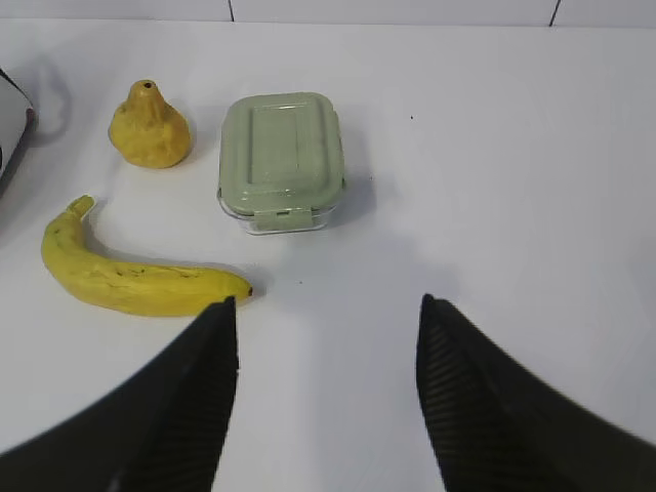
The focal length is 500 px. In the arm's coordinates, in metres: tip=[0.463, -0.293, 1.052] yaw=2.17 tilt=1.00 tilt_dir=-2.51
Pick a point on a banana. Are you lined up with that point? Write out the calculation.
Banana: at (145, 289)
Going straight down, the gripper lands at: (337, 473)
Offset right in the picture ≈ -0.144 m
Offset up in the picture ≈ 0.128 m
Picture right, in the arm's axes = (cos(yaw), sin(yaw)) = (cos(2.17), sin(2.17)) = (-0.564, 0.826)
Picture up, in the arm's axes = (-sin(yaw), cos(yaw)) = (-0.826, -0.564)
Move = offset right × picture right + offset up × picture up = -0.144 × (-0.564, 0.826) + 0.128 × (-0.826, -0.564) = (-0.025, -0.191) m
Goal = tip + move = (0.463, -0.293) + (-0.025, -0.191) = (0.438, -0.484) m
Distance to move = √((-0.025)² + (-0.191)²) = 0.193 m
Lined up (within 0.02 m)? 0.193 ≥ 0.02, so no
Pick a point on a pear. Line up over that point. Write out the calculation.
Pear: at (149, 132)
Going straight down, the gripper lands at: (337, 473)
Offset right in the picture ≈ -0.166 m
Offset up in the picture ≈ 0.285 m
Picture right, in the arm's axes = (cos(yaw), sin(yaw)) = (cos(2.17), sin(2.17)) = (-0.564, 0.826)
Picture up, in the arm's axes = (-sin(yaw), cos(yaw)) = (-0.826, -0.564)
Move = offset right × picture right + offset up × picture up = -0.166 × (-0.564, 0.826) + 0.285 × (-0.826, -0.564) = (-0.142, -0.298) m
Goal = tip + move = (0.463, -0.293) + (-0.142, -0.298) = (0.321, -0.591) m
Distance to move = √((-0.142)² + (-0.298)²) = 0.330 m
Already lined up (within 0.02 m)? 0.330 ≥ 0.02, so no
